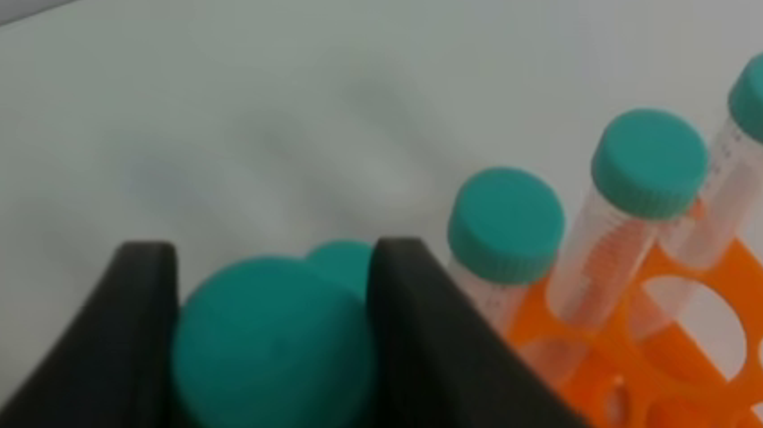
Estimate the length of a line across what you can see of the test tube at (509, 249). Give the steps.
Actual span ≈ 2.0 cm
Edges: (454, 210), (545, 274)
Span in the image = √((545 - 454)² + (274 - 210)²) = 111 px
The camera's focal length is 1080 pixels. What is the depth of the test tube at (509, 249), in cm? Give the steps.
Depth = focal length · actual span / span in the image = 1080 · 2.0 / 111 = 19.5 cm
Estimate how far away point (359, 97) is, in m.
0.371
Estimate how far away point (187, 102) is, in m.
0.366
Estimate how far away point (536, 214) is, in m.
0.200
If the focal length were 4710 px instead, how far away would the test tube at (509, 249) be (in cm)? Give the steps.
Depth = focal length · actual span / span in the image = 4710 · 2.0 / 111 = 84.9 cm
